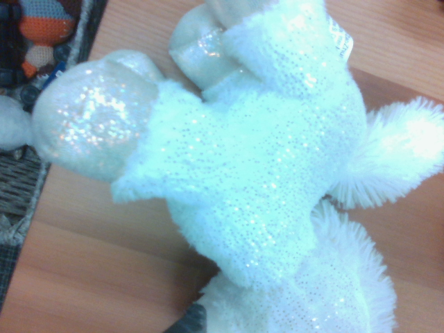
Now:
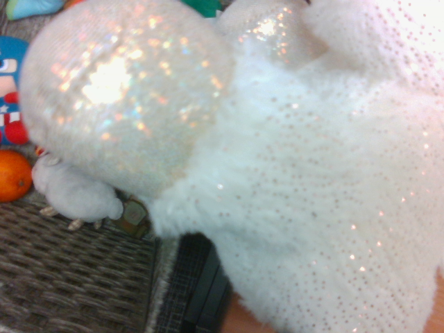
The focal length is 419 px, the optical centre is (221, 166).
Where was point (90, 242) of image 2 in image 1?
[6, 166]
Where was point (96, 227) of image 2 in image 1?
[16, 158]
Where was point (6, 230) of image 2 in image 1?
out of view
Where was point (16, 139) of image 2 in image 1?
out of view
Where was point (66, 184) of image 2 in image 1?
out of view
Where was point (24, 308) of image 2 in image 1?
out of view
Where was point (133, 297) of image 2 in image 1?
hidden
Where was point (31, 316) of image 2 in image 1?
out of view
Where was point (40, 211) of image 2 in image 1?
out of view
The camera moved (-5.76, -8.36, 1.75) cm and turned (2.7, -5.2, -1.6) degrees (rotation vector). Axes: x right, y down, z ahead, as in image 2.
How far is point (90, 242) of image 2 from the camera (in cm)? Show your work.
Match in image 1: (6, 166)
Lens distortion: small
Corrected for the turn = (6, 166) rotated by (-2.7, 5.2, 1.6) degrees = (52, 180)
Parallax in y = 180 − 242 = -62 px
Pixels from centre = 180 − 166 = 14 px
Depth = (focal length × move down − pixels from centre × move ahead) ÷ parallax = (419 × (-8.36) − 14 × 1.75) ÷ (-62) = (-3502.84 − 24.5) ÷ (-62) = -3527.34 ÷ (-62) = 56.9 cm
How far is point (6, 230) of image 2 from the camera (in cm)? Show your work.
Match in image 1: out of view, so can't triangulate
Estimated depth ≈ 51.7 cm
